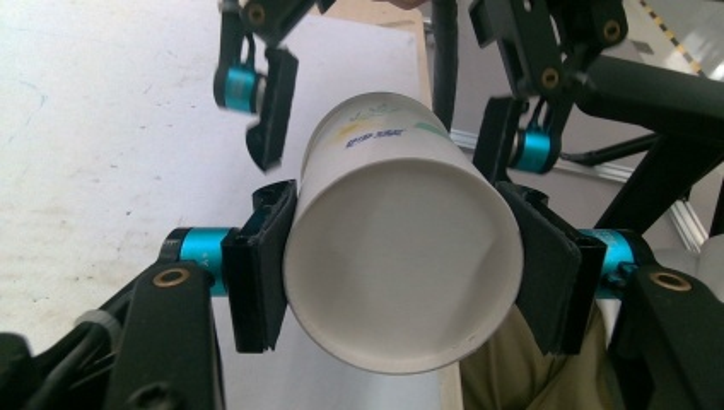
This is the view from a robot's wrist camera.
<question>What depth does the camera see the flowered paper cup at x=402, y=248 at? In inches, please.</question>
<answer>3.3 inches</answer>
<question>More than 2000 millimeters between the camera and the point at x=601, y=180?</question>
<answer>No</answer>
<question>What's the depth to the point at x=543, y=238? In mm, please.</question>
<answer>82 millimeters</answer>
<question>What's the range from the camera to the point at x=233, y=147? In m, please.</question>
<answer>0.282 meters</answer>
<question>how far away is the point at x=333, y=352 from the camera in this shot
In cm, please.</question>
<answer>8.7 centimeters</answer>
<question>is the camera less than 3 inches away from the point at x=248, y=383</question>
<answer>No</answer>
